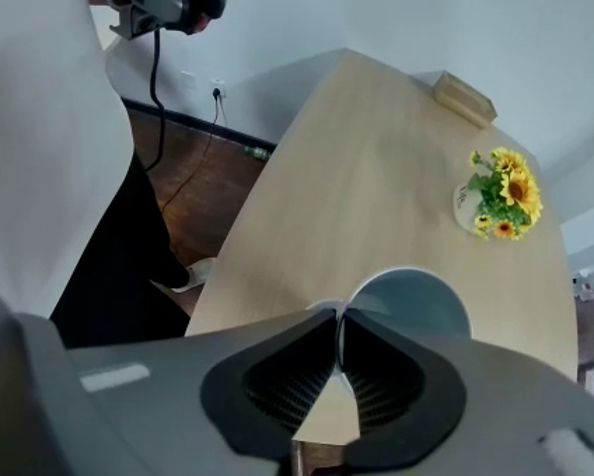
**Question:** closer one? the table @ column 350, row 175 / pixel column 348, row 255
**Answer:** pixel column 348, row 255

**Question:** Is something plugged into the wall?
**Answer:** Yes, a black plug with a cord is in the wall outlet.

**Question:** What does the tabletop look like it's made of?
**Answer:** Light wood or wood laminate

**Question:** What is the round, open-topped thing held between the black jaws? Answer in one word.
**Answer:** Cup

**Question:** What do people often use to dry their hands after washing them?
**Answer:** A towel

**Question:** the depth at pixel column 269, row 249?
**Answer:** 0.310 metres

